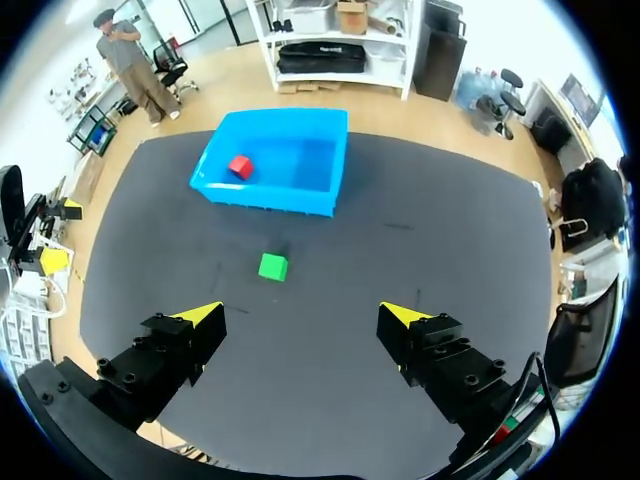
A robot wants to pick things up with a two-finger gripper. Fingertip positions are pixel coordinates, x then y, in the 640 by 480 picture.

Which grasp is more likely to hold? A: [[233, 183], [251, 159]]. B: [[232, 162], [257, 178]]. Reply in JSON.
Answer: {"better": "A", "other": "blocked"}

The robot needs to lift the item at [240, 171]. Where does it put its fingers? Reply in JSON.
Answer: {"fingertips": [[234, 182], [253, 160]]}

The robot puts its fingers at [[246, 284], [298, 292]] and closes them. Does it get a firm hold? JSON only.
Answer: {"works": false, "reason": "slips"}

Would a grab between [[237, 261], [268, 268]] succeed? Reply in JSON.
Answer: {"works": false, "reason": "finger_hits_object"}

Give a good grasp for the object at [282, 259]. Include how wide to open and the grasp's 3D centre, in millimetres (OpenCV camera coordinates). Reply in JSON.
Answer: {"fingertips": [[258, 265], [293, 272]], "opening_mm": 52, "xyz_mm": [-46, 50, 291]}

